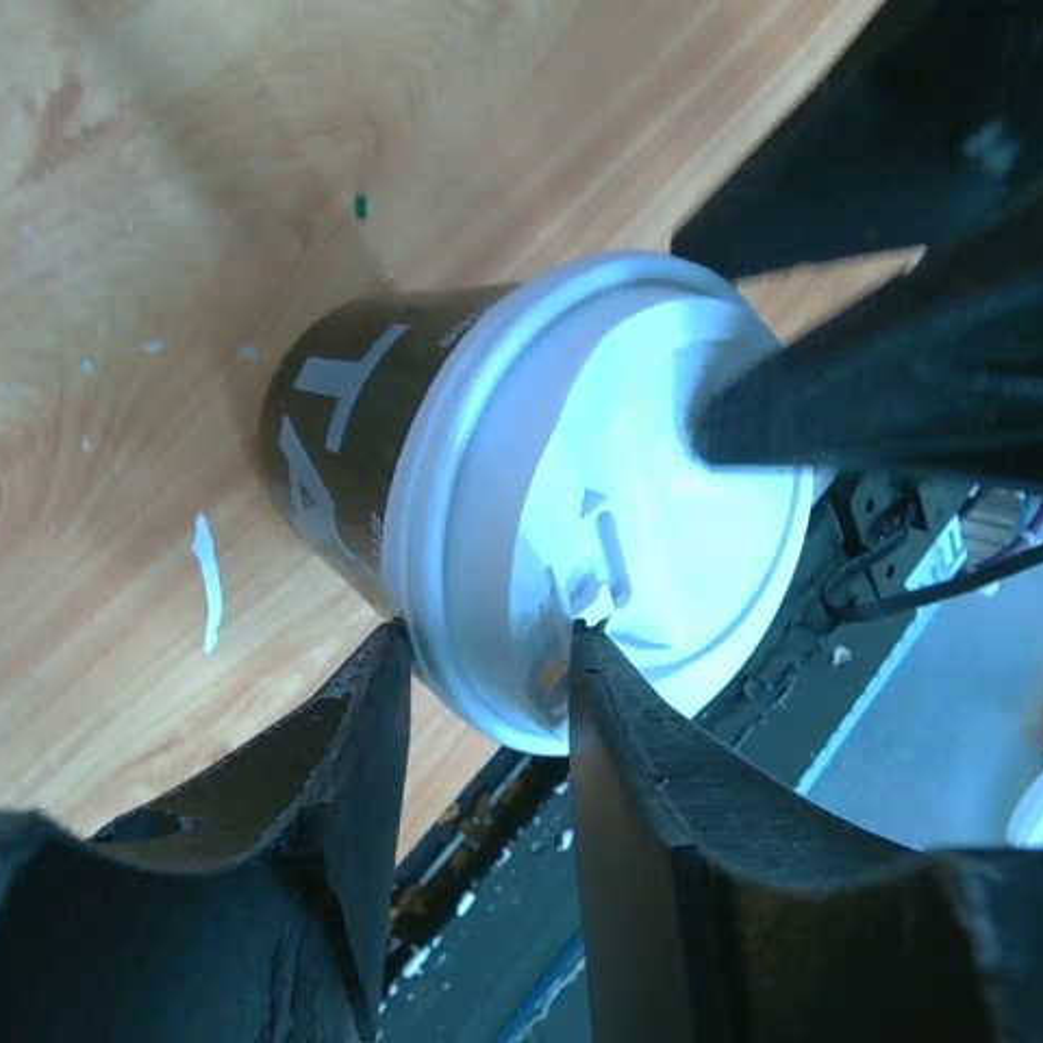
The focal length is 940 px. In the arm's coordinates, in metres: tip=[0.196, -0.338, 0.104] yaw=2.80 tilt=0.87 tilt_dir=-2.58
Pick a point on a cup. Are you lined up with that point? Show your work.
Cup: at (489, 479)
Going straight down, the gripper lands at: (488, 640)
Error right in the image: about -0.005 m
Error up in the image: about 0.028 m
Image right, in the arm's axes = (cos(yaw), sin(yaw)) = (cos(2.80), sin(2.80)) = (-0.942, 0.335)
Image up, in the arm's axes = (-sin(yaw), cos(yaw)) = (-0.335, -0.942)
Move = error right * image right + error up * image up = -0.005 * (-0.942, 0.335) + 0.028 * (-0.335, -0.942) = (-0.005, -0.028) m
Target = tip + move = (0.196, -0.338) + (-0.005, -0.028) = (0.191, -0.366) m
Distance to move = sqrt((-0.005)^2 + (-0.028)^2) = 0.028 m
Lined up (within 0.02 m)? 0.028 >= 0.02, so no
